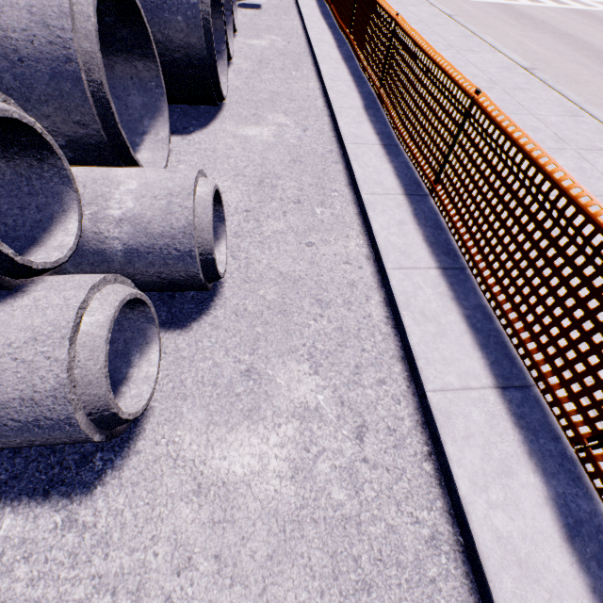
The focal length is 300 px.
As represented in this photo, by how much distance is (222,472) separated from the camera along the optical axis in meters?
2.02

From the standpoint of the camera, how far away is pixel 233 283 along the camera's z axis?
2.98m

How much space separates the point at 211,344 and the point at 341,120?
14.2 feet

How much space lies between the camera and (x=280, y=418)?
225cm

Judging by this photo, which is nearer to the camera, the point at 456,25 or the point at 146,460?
the point at 146,460

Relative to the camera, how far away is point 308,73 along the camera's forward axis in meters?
6.50

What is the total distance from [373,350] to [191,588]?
6.41 feet

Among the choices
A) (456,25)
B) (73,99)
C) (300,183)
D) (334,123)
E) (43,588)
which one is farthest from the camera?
(456,25)

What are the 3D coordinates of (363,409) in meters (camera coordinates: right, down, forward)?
(0.48, 0.83, 2.33)

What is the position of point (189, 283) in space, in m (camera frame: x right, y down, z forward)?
(-0.93, -0.15, 2.52)

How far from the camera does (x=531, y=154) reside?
2.37 meters

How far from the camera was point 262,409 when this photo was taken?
228cm

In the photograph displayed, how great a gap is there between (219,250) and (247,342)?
1.10 metres

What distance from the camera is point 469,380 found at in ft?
7.79

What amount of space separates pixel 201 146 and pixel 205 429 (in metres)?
4.02

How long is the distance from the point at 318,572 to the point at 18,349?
6.64 feet

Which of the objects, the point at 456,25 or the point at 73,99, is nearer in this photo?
the point at 73,99

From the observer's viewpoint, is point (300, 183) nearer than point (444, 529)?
No

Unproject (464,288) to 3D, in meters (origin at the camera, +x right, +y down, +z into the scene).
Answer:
(1.59, -0.12, 2.94)

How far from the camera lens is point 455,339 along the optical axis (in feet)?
8.48

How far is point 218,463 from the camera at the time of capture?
6.73 feet

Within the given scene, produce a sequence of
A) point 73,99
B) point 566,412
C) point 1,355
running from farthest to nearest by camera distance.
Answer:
point 73,99, point 566,412, point 1,355

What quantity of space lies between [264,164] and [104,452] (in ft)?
12.5
